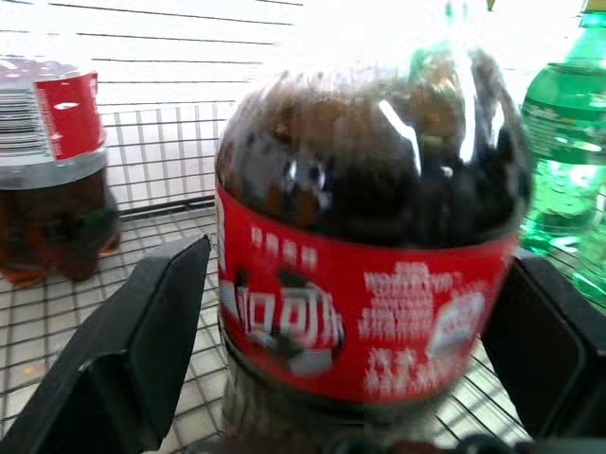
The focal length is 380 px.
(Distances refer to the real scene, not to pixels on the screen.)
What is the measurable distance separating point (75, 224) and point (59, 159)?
1.47 inches

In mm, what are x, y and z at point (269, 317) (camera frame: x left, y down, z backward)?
(6, 15, -63)

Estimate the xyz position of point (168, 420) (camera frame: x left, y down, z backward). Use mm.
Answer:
(26, 38, -72)

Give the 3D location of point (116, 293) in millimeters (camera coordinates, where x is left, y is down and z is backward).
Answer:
(34, 12, -68)

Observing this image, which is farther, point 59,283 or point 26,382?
point 59,283

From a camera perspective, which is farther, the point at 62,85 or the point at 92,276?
the point at 92,276

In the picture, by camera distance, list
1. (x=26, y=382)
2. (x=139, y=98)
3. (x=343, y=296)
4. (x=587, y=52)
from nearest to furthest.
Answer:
(x=343, y=296) → (x=26, y=382) → (x=587, y=52) → (x=139, y=98)

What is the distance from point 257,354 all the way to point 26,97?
0.165 m

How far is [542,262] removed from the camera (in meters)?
0.075

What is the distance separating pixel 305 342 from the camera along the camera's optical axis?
0.201 feet

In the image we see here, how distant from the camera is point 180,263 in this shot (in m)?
0.079

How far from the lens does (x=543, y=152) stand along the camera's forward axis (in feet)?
0.751

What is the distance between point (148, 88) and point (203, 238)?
0.747 ft

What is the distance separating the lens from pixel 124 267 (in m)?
0.231

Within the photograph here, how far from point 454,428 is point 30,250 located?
219 mm

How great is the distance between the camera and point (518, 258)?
7.6 centimetres

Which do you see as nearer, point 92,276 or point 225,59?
point 92,276

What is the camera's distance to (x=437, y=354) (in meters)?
0.064

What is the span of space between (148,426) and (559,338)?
0.073 m

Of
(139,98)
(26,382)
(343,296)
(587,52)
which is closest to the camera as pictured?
(343,296)

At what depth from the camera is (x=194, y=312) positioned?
3.39 inches

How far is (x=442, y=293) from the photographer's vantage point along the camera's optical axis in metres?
0.058

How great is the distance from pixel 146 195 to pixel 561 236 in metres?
0.311
